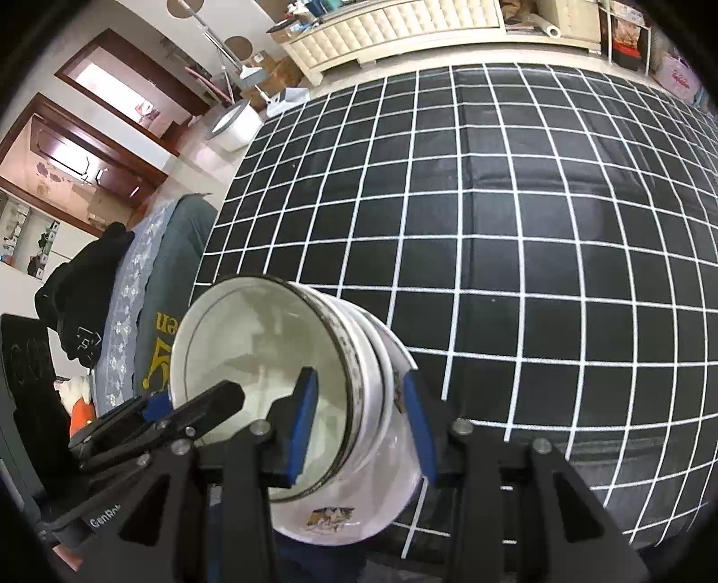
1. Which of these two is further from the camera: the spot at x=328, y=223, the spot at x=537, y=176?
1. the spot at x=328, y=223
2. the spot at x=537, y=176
1
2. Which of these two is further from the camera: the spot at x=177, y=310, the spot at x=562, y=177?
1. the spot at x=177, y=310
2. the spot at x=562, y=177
1
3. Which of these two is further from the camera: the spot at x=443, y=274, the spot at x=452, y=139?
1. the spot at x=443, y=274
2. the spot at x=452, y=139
2
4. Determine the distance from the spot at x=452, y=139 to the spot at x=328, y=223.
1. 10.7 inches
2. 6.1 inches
2
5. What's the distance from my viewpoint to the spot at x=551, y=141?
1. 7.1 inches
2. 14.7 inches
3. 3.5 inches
1
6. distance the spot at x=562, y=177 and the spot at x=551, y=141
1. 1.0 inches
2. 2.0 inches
2
